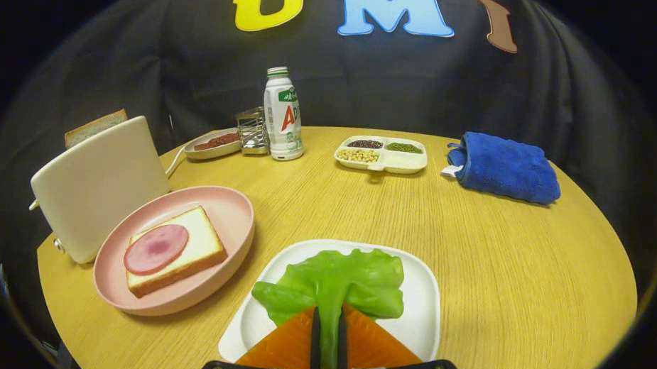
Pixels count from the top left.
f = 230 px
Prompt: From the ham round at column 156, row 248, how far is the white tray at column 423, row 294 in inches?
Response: 10.2 inches

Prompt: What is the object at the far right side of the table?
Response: a blue folded towel

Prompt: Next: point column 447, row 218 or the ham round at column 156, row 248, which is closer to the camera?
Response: the ham round at column 156, row 248

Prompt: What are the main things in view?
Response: toaster, plates, bread, ham, lettuce, bottle, divided dish, blue towel, table

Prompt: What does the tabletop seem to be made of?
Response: light wood

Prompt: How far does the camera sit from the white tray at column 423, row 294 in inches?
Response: 6.0 inches

